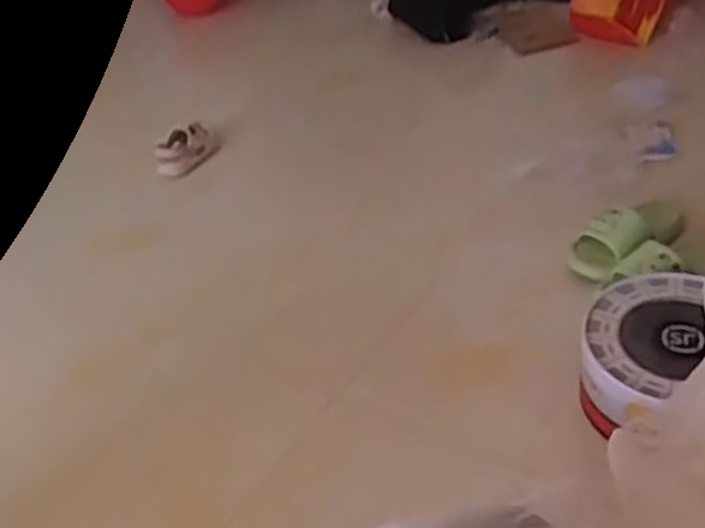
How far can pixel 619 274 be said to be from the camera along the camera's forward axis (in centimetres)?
131.4

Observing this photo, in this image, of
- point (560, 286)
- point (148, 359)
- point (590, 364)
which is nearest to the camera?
point (590, 364)

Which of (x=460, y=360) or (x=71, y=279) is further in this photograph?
(x=71, y=279)

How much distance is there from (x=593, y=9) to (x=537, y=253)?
3.787 ft

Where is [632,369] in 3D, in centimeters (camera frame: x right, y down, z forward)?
(36.4, 13.7, 107.3)

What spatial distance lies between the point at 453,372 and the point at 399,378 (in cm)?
12.6

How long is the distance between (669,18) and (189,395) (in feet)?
5.16

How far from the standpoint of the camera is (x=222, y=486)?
5.942 feet

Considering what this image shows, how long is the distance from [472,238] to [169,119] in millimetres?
907

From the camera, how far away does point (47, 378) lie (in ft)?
6.52

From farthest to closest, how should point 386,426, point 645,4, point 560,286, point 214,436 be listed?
1. point 645,4
2. point 214,436
3. point 386,426
4. point 560,286

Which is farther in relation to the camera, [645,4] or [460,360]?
[645,4]

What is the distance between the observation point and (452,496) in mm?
1603

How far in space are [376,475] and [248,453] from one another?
0.30m

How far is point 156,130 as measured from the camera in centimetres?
204.8

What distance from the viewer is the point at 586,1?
92.70 inches

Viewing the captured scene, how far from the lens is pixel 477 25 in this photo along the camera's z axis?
2300 millimetres

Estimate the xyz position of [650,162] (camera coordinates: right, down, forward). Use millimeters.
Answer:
(579, -197, 1602)

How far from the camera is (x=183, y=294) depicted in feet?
6.76

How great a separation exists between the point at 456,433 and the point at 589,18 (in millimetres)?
1381

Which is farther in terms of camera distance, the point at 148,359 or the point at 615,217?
the point at 148,359

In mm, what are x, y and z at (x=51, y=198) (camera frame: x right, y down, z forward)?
(-711, -155, 2011)

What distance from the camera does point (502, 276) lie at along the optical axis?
1.49 meters
